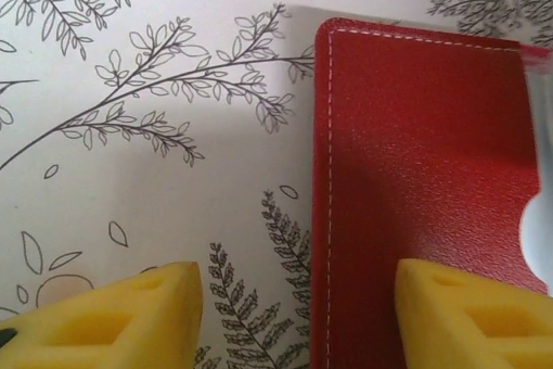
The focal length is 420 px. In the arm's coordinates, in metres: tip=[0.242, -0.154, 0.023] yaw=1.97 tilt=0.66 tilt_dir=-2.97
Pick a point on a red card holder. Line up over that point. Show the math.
Red card holder: at (425, 172)
Going straight down, the gripper lands at: (290, 270)
Error right in the image ≈ 0.034 m
Error up in the image ≈ 0.024 m
Image right, in the arm's axes = (cos(yaw), sin(yaw)) = (cos(1.97), sin(1.97)) = (-0.389, 0.921)
Image up, in the arm's axes = (-sin(yaw), cos(yaw)) = (-0.921, -0.389)
Move = error right × image right + error up × image up = 0.034 × (-0.389, 0.921) + 0.024 × (-0.921, -0.389) = (-0.035, 0.022) m
Target = tip + move = (0.242, -0.154) + (-0.035, 0.022) = (0.207, -0.132) m
Length of the move = √((-0.035)² + 0.022²) = 0.041 m
Lined up before the move (within 0.02 m)? 0.041 ≥ 0.02, so no
